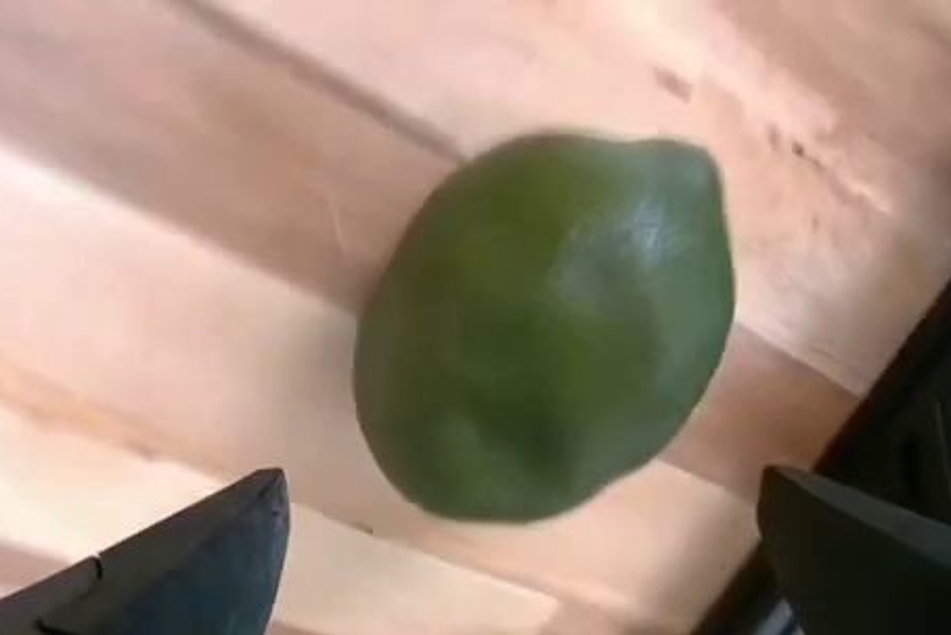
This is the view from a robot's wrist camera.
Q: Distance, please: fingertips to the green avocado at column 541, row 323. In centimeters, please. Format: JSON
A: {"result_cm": 3.5}
